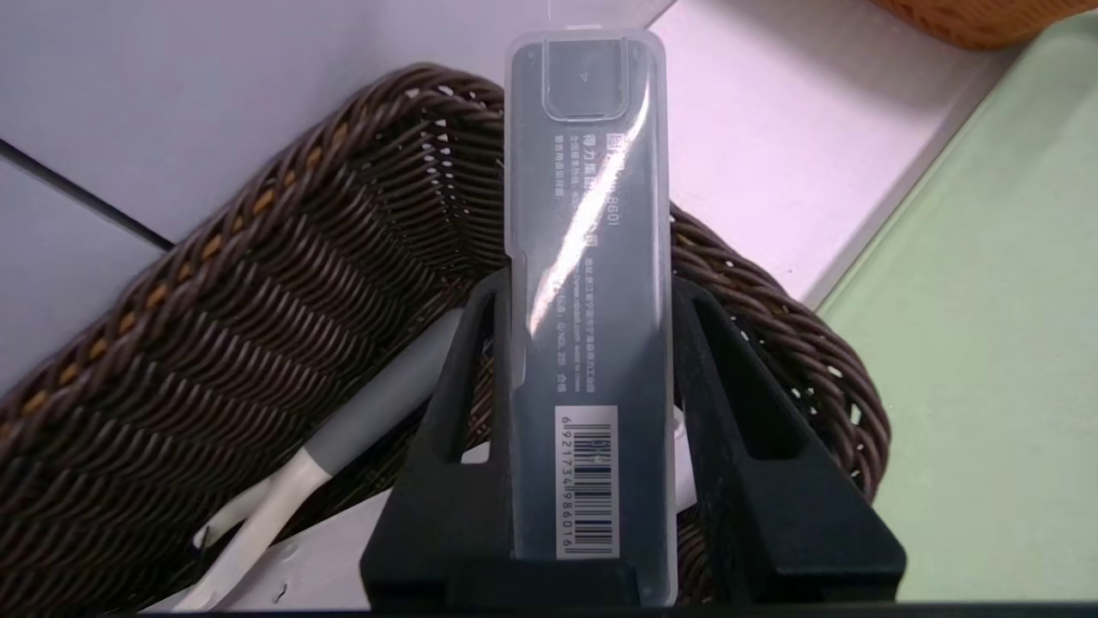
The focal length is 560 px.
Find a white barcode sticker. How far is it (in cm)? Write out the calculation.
Location: (588, 529)
Edge pixels: (555, 482), (617, 481)
Apparent size = sqrt((617 - 555)^2 + (482 - 481)^2) = 62 px
Actual size: about 1.6 cm
Distance from the camera = focal length * actual size / apparent size = 560 * 1.6 / 62 = 14.5 cm
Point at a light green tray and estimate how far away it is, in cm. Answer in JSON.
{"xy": [962, 303], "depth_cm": 26.0}
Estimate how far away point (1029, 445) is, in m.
0.239
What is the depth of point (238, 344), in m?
0.190
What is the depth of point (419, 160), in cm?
19.7
